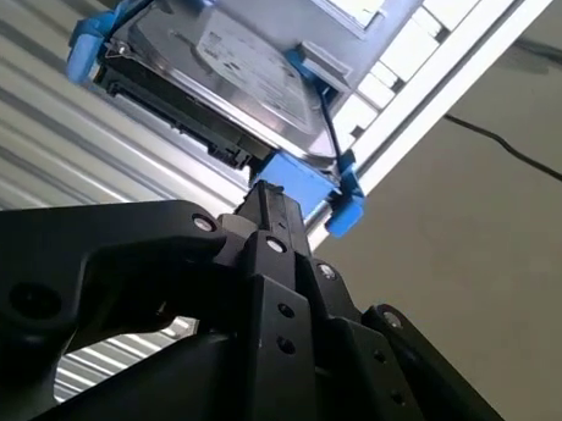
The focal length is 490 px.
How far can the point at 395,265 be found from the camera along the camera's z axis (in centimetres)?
140.5

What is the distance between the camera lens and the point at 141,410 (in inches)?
2.63

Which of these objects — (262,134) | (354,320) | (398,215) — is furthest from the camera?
(398,215)

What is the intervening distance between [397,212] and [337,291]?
4.041ft

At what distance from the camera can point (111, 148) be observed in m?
0.34

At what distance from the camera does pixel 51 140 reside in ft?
1.08

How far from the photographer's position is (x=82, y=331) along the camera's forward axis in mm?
89

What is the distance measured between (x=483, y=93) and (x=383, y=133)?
3.080 feet

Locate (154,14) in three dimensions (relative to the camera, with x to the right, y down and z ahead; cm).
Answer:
(-5.2, -8.0, 19.7)

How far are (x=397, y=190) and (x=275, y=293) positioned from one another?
1226 mm

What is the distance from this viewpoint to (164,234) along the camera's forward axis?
9.9cm

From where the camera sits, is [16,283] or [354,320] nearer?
[16,283]

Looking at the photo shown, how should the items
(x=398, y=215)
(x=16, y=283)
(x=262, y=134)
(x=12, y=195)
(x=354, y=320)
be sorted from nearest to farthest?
(x=16, y=283), (x=354, y=320), (x=262, y=134), (x=12, y=195), (x=398, y=215)

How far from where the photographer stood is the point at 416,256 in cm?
139.2

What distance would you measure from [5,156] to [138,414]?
0.33m

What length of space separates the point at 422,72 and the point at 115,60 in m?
0.22

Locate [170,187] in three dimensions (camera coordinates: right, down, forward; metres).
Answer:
(-0.082, -0.017, 0.354)

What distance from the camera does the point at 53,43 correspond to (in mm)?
298

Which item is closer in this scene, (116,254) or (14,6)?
(116,254)

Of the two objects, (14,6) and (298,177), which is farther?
(14,6)

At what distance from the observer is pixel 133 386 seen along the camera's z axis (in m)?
0.07

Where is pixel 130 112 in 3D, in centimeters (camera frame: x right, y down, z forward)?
(-10.2, -6.6, 32.3)

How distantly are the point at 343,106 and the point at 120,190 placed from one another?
0.561ft
